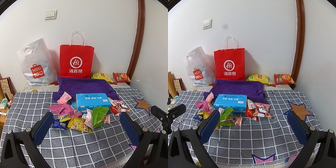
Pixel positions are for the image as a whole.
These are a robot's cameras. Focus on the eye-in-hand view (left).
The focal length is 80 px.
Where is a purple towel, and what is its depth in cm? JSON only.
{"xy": [83, 85], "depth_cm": 55.8}
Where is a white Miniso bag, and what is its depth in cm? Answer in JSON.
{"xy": [36, 66], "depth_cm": 42.1}
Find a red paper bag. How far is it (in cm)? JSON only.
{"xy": [76, 62], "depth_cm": 52.3}
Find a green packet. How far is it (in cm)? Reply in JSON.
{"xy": [99, 116], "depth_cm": 27.6}
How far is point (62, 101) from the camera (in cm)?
35.9
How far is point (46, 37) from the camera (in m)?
0.439
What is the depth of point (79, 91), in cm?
49.4
